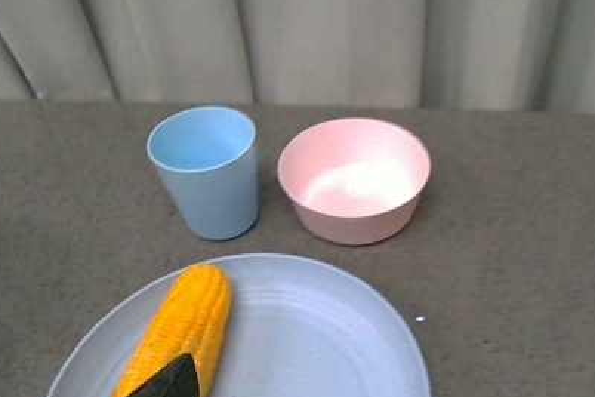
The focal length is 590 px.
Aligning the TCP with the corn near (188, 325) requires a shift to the left.
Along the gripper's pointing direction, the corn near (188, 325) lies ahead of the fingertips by 20.4 cm.
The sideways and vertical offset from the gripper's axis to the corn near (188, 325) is 12.4 cm to the left and 15.4 cm down.
